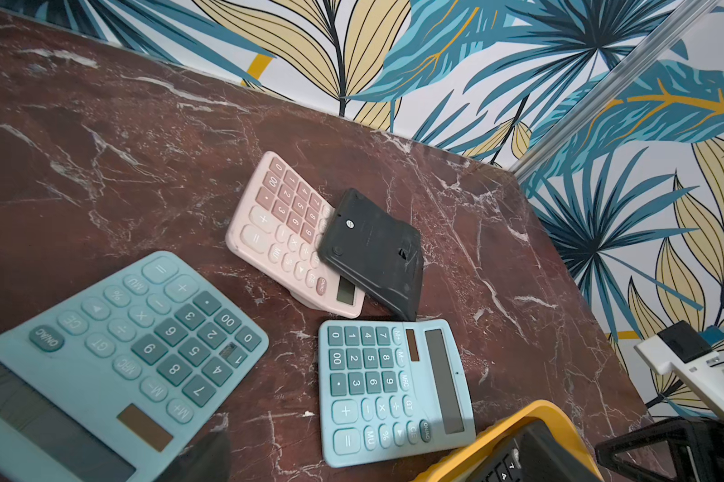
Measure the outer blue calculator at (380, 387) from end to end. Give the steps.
True size ≈ 14.8 cm
Opposite edges: (319, 395), (465, 378)
Size in pixels = √((465 - 319)² + (395 - 378)²) = 147 px
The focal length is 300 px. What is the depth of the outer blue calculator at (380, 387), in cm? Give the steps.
Depth = focal length · true size / size in pixels = 300 · 14.8 / 147 = 30.2 cm
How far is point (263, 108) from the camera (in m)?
0.422
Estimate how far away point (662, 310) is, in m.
0.598
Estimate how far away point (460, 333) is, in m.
0.410
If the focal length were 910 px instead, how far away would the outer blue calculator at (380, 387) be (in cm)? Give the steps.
Depth = focal length · true size / size in pixels = 910 · 14.8 / 147 = 91.6 cm
